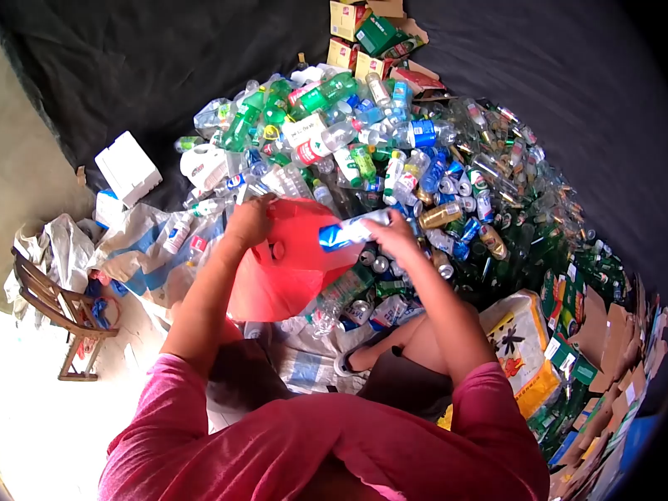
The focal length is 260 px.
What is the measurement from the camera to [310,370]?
0.85 m

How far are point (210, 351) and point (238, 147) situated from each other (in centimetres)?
92.2

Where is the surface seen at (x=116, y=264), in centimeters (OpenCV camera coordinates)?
(-80.6, 6.2, 70.3)

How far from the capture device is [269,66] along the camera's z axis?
1.19 m

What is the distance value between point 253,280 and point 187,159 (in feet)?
2.37

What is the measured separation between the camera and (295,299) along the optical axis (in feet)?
1.90

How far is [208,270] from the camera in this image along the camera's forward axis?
0.39m

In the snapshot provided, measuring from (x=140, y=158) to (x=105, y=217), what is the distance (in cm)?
36.8

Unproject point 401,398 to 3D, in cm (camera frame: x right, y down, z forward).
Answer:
(15.5, 32.5, 48.6)

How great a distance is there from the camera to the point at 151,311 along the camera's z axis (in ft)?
2.51

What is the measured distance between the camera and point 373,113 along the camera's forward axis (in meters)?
0.91

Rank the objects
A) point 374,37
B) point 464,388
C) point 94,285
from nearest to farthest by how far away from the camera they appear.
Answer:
point 464,388
point 94,285
point 374,37

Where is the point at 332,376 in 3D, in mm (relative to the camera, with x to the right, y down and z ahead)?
(3, 455, 848)

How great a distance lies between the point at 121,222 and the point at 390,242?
119.5cm

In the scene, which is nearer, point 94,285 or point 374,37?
point 94,285

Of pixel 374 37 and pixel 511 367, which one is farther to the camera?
pixel 374 37

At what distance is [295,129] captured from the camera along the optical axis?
892 mm

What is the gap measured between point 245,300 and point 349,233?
1.450 ft

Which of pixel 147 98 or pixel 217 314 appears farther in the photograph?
pixel 147 98

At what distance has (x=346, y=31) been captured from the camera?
3.804 ft

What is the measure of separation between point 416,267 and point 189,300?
408 millimetres

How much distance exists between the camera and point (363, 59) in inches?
49.77

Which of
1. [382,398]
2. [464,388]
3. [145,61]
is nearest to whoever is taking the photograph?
[464,388]
